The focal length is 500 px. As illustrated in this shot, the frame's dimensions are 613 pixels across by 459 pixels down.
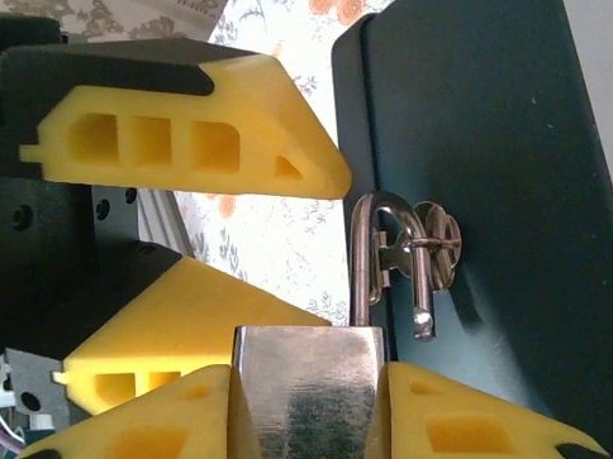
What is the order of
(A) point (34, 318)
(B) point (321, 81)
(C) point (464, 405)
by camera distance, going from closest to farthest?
(C) point (464, 405)
(A) point (34, 318)
(B) point (321, 81)

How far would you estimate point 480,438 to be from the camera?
74 millimetres

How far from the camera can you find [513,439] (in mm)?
67

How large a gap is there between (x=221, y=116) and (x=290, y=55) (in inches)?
13.16

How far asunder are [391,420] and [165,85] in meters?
0.071

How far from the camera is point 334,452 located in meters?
0.084

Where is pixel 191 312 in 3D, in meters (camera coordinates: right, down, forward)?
(-0.031, 0.022, 0.133)

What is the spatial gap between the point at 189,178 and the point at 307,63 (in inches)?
12.36

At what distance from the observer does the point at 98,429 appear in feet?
0.229

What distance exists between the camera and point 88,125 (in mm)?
98

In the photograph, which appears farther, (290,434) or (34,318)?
(34,318)

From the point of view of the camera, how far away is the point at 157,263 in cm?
15.9

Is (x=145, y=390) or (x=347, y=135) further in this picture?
(x=347, y=135)

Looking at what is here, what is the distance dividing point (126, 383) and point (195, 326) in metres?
0.021

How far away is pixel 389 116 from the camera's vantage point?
0.150 meters

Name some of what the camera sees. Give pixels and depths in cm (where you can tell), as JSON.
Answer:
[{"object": "tin", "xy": [486, 127]}, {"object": "padlock", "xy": [303, 417], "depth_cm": 8.5}]

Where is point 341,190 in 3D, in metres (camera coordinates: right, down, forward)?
(0.007, -0.009, 0.107)

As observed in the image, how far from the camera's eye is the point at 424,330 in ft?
0.382
